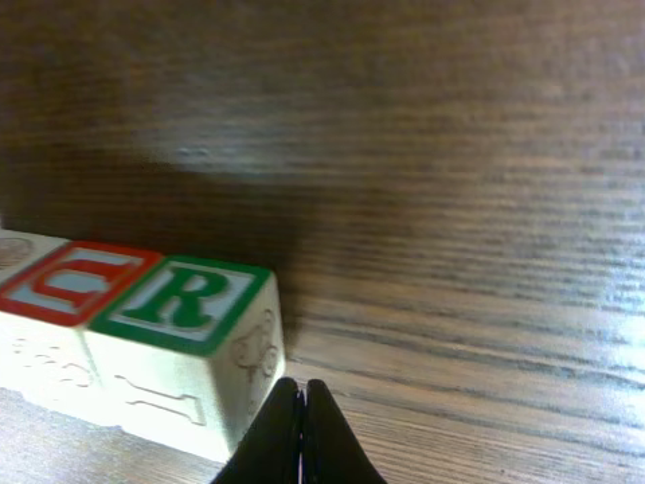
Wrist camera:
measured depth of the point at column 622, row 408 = 8.9 cm
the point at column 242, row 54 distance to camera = 7.8 cm
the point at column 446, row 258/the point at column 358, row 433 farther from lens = The point at column 358, row 433
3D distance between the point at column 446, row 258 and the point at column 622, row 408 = 4.7 cm
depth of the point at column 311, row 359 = 11.0 cm
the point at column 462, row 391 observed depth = 10.0 cm
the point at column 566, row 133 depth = 6.9 cm
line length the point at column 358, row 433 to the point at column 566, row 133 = 8.9 cm
